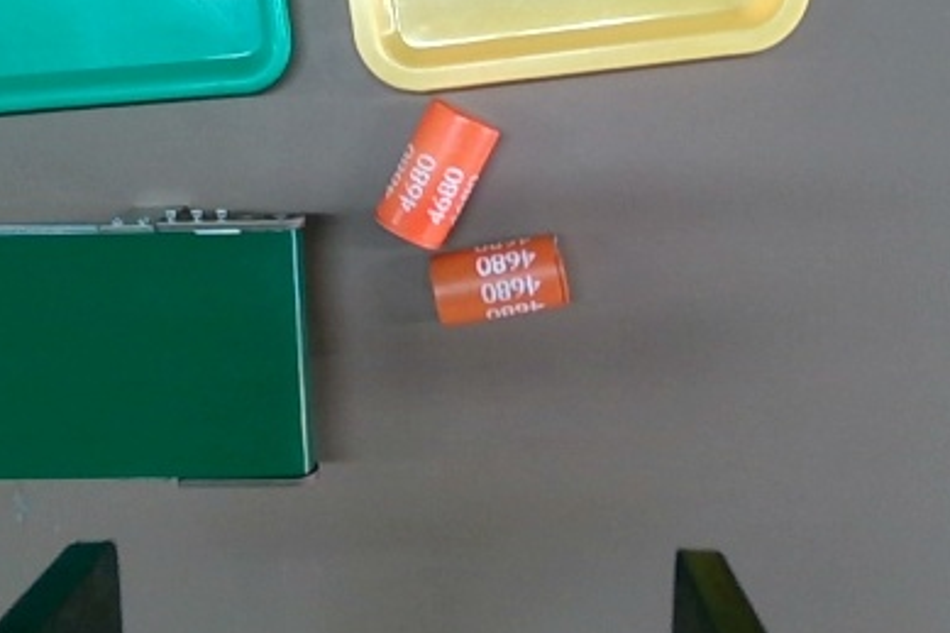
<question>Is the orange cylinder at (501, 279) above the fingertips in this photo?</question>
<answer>Yes</answer>
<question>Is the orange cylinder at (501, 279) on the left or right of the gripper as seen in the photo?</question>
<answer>Right</answer>
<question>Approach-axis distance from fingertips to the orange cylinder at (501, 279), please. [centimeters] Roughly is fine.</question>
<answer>40 cm</answer>
